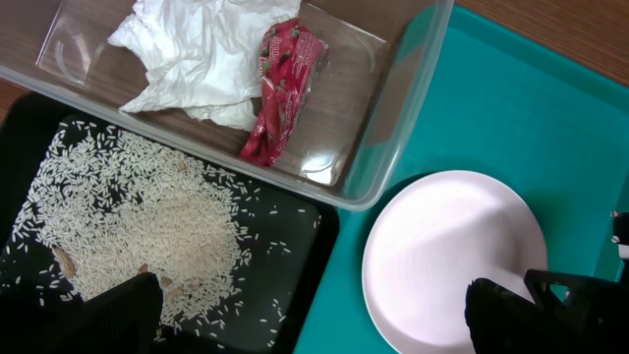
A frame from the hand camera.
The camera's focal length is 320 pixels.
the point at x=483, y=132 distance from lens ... 32.5 centimetres
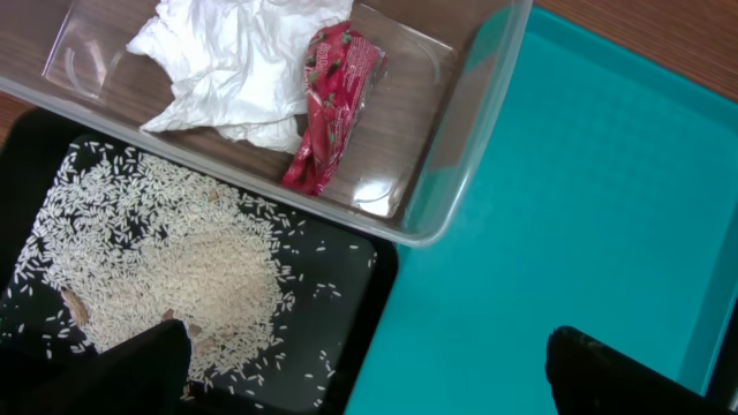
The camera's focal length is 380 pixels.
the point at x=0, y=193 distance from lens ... 27.0 centimetres
